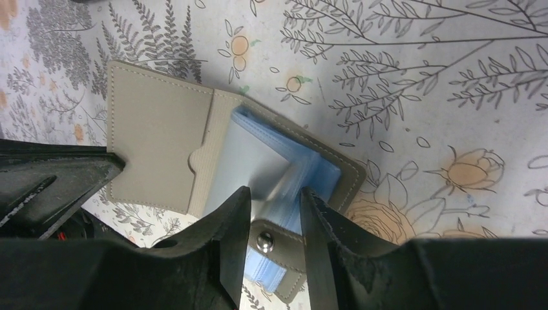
(1) Find which of the spot at pixel x=205, y=181 and the spot at pixel x=333, y=108 lies farther from the camera.
Solution: the spot at pixel x=205, y=181
(2) Is distance camera to the spot at pixel x=481, y=35 smaller than 0.2 meters?
Solution: yes
(3) How far is the spot at pixel x=417, y=212 from me, looking through this camera?
Solution: 0.128 meters
(4) depth of the spot at pixel x=179, y=92
Solution: 0.161 meters
(5) Give the depth of the spot at pixel x=264, y=272 relative to the camera.
Solution: 0.168 meters
(6) Find the distance between the spot at pixel x=481, y=35 and the spot at pixel x=296, y=172.
Solution: 0.094 meters
